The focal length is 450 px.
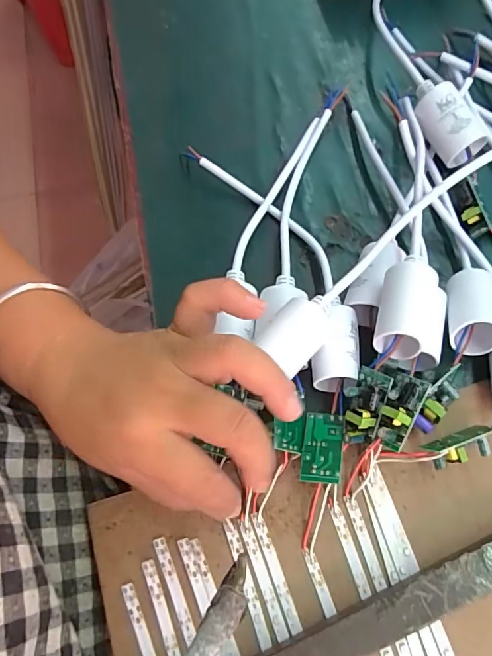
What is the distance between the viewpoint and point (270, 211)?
0.304 metres

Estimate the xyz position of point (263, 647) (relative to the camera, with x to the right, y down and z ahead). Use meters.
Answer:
(0.009, 0.158, 0.204)

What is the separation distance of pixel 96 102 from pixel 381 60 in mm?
621

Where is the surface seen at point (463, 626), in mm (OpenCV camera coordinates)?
(109, 150, 199)

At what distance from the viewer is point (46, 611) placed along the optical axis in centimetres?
18.5

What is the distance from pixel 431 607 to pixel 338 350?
13.2 centimetres

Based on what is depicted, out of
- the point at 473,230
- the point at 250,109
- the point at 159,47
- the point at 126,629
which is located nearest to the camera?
the point at 126,629

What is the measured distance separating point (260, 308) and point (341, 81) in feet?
0.708

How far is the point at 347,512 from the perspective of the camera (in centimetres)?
22.7

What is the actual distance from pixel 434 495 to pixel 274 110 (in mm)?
276

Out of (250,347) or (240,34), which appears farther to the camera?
(240,34)

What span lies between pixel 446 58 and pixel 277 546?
1.080 ft

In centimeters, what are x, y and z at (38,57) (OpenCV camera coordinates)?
(-60.8, -79.3, 157.2)

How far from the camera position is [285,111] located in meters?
0.337

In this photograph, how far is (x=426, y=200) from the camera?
0.246m

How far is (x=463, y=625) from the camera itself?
199 mm

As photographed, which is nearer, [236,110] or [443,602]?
[443,602]

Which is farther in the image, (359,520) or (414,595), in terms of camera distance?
(359,520)

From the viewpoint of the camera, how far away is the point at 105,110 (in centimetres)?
83.3

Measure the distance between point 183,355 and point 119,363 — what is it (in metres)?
0.032

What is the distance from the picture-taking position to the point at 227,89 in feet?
1.155

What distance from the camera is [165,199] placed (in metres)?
0.367

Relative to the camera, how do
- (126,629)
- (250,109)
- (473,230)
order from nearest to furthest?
(126,629)
(473,230)
(250,109)
